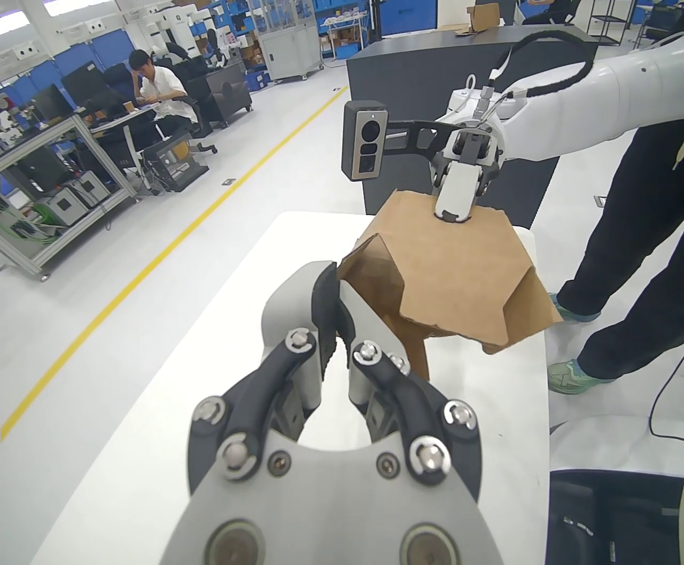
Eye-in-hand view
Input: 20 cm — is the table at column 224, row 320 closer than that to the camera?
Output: No
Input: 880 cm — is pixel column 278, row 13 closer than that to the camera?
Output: Yes
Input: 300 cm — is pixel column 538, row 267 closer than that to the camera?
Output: Yes
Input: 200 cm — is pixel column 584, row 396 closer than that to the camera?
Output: Yes
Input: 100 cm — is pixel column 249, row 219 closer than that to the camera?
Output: No
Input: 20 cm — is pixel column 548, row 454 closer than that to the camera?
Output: No
